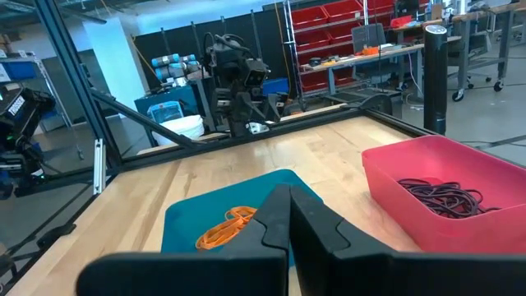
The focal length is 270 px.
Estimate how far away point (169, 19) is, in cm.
395.8
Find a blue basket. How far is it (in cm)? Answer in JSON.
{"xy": [247, 193], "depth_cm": 39.2}
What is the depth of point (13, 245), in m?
2.123
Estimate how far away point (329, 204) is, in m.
0.413
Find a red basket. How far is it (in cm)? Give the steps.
Pixel: (311, 16)
Opposite edges: (293, 20), (326, 13)
Apparent span = √((326 - 293)² + (20 - 13)²) = 34 px
Physical span ≈ 44.5 cm
Distance from the camera = focal length · physical span / apparent span = 270 · 44.5 / 34 = 353.4 cm
